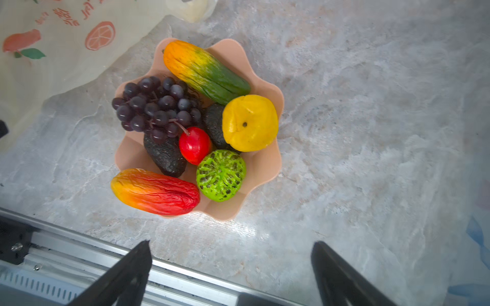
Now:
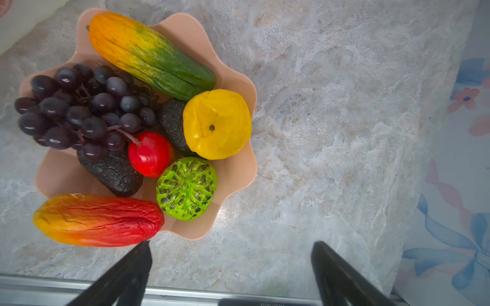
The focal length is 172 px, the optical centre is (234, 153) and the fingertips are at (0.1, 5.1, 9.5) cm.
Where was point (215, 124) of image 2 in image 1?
[248, 121]
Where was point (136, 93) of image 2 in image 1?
[189, 98]
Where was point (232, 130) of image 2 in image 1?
[261, 126]
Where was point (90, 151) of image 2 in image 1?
[156, 135]
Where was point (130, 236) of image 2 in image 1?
[174, 207]
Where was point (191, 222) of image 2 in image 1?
[221, 205]
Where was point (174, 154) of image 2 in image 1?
[212, 146]
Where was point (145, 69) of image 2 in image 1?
[198, 79]
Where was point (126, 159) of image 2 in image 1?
[176, 147]
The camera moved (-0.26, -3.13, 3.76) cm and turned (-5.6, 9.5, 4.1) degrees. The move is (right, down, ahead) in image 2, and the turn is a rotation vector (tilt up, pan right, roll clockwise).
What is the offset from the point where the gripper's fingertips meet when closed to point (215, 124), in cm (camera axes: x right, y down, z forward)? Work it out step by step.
In image 1: (248, 121)
Lens distortion: small
Corrected for the turn = (248, 121) rotated by (5.6, -9.5, -4.1) degrees = (216, 103)
Parallax in y = 103 - 124 = -21 px
Pixels from centre = 103 - 153 = -50 px
Depth = (focal length × move down - pixels from centre × move ahead) / parallax = (172 × (-3.13) - (-50) × 3.76) / (-21) = (-538.36 - (-188)) / (-21) = -350.36 / (-21) = 16.7 cm
Right of the camera ≈ -1.8 cm
Down from the camera ≈ -2.6 cm
Offset = (right, down, depth) - fingertips = (-1.8, -2.6, 16.7) - (0.1, 5.1, 9.5) = (-1.9, -7.7, 7.2) cm
Between the fingers? no
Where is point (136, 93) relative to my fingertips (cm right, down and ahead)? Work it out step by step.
In image 1: (189, 98)
Lens distortion: small, but non-square pixels can throw off triangulation
Depth ≈ 19.7 cm
Right of the camera ≈ -11.2 cm
Down from the camera ≈ -6.4 cm
Offset = (right, down, depth) - fingertips = (-11.2, -6.4, 19.7) - (0.1, 5.1, 9.5) = (-11.3, -11.5, 10.2) cm
Between the fingers? no
